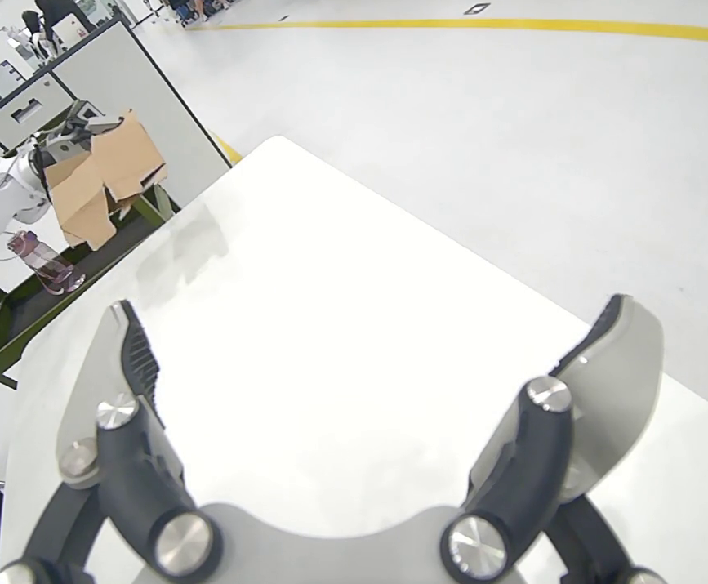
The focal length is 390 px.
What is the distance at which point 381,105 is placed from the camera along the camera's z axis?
1829mm

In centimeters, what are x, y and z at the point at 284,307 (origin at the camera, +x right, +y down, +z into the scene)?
(-7.5, 1.3, 42.6)

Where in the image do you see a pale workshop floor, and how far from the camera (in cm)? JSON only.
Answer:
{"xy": [572, 149], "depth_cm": 119.6}

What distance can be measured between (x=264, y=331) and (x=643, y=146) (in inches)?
49.64

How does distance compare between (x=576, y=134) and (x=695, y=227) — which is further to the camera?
(x=576, y=134)

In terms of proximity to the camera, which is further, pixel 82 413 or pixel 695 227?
pixel 695 227

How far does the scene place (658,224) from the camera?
939mm

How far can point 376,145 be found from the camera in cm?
165.3

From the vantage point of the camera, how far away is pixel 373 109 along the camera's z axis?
72.51 inches

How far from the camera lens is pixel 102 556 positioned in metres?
0.349

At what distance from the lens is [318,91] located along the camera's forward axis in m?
2.204

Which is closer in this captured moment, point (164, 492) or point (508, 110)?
point (164, 492)

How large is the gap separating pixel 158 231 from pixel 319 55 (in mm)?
2415

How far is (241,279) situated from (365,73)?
2.036 meters

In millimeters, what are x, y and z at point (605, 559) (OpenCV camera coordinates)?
(47, 50, 70)

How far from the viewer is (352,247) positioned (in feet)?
1.417

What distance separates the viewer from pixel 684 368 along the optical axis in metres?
0.749

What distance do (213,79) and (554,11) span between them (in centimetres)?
265.5
